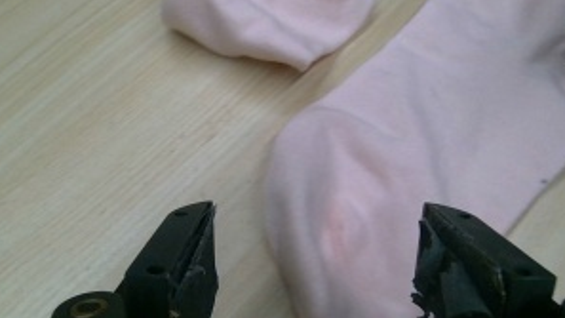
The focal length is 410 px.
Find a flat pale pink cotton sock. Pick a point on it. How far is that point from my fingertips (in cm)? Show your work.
Where the fingertips would meet: pixel (316, 240), depth ≈ 11.4 cm
Flat pale pink cotton sock: pixel (438, 166), depth ≈ 14.9 cm
Ahead = object depth - fingertip depth = 14.9 - 11.4 = 3.5 cm
Right of the fingertips ≈ 4.7 cm
Down from the fingertips ≈ -2.4 cm
Distance = sqrt(ahead^2 + right^2 + down^2) = sqrt(3.5^2 + 4.7^2 + (-2.4)^2) = 6.3 cm
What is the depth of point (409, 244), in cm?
13.4
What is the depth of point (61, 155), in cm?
14.7
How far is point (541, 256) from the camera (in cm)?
13.9
